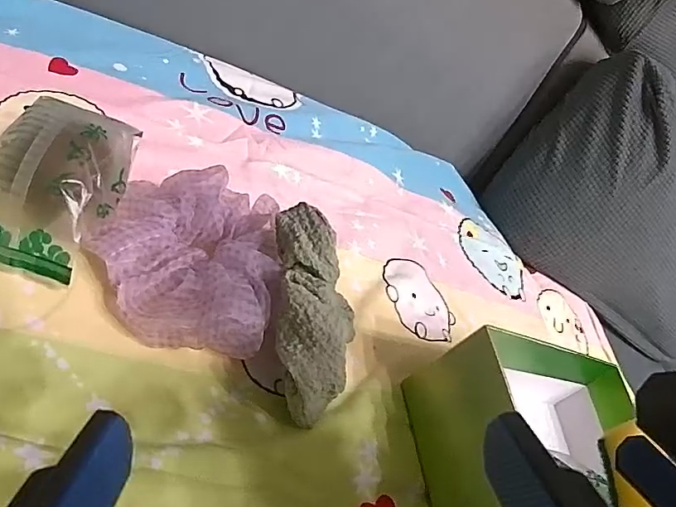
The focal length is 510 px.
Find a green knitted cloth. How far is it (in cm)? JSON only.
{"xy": [313, 329], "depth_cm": 22.2}
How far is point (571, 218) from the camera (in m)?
0.550
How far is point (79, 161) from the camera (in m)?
0.203
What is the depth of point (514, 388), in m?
0.352
